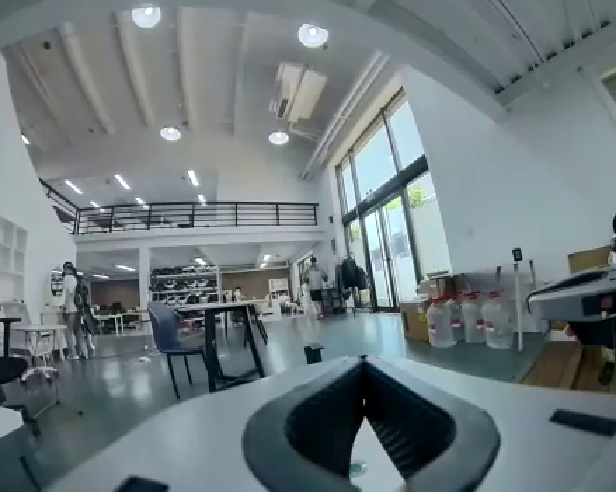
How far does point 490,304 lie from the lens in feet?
4.656

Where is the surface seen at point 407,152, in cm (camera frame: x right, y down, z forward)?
(179.9, -180.0, 347.9)

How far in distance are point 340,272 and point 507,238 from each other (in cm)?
376.6

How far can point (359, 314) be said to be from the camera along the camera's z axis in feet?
15.598

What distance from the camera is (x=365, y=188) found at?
4872mm

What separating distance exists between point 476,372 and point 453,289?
4.319 feet

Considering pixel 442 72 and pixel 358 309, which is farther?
pixel 358 309

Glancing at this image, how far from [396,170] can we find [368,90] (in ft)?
6.418

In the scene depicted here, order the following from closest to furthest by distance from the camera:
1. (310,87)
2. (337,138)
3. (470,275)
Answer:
(470,275) < (310,87) < (337,138)

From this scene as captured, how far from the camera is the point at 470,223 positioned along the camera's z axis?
2104 mm

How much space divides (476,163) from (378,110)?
2.955 metres

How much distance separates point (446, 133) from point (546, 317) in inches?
124.43

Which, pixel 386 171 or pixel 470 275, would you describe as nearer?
pixel 470 275

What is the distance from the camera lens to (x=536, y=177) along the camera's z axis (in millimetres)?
1280

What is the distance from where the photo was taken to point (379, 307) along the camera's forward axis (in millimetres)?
4559

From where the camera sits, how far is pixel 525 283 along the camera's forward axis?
1.331 meters

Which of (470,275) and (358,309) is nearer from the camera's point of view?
(470,275)

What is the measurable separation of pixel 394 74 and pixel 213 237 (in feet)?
18.873

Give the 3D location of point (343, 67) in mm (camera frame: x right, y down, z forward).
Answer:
(555, -3776, 3688)

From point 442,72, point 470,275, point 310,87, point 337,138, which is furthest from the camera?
point 337,138

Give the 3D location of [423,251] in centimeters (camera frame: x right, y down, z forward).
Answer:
(198.8, 9.6, 332.1)

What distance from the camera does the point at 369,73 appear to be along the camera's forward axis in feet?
11.171

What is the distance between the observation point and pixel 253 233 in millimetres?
6129
